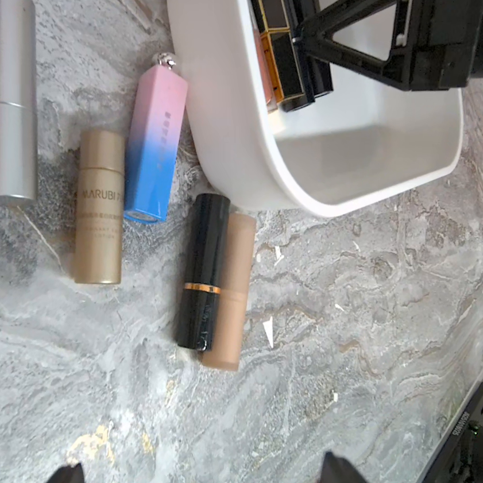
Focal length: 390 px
1. Does the gold tube at pixel (x=99, y=204) measure wider than 0.9 cm across?
Yes.
2. Work out how far the gold tube at pixel (x=99, y=204) is from the camera's viewpoint. Report lengths in cm. Reply in plain English.
16.4 cm, roughly.
3. Range to the silver tube at pixel (x=3, y=91)? Report lengths in cm. Reply in plain English.
Its depth is about 13.7 cm.
